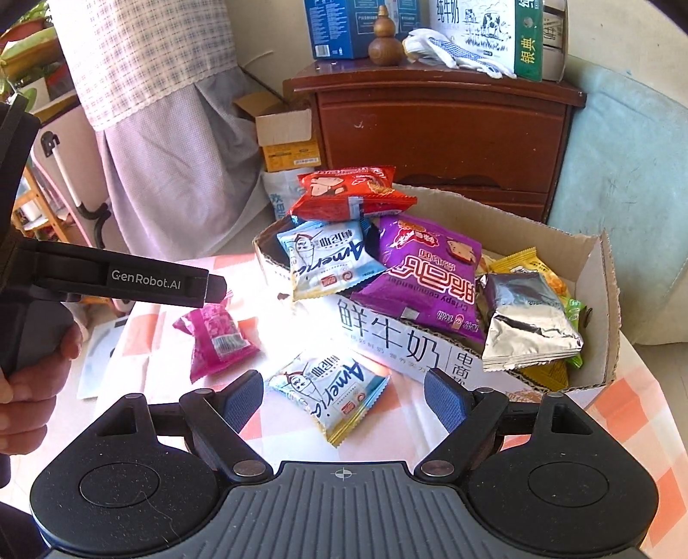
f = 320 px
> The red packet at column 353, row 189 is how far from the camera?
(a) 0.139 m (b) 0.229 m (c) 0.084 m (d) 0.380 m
(b)
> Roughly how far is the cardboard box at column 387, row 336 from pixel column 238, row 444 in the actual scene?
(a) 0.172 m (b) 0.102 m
(a)
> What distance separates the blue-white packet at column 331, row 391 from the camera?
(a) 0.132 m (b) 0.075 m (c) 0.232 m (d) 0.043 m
(c)
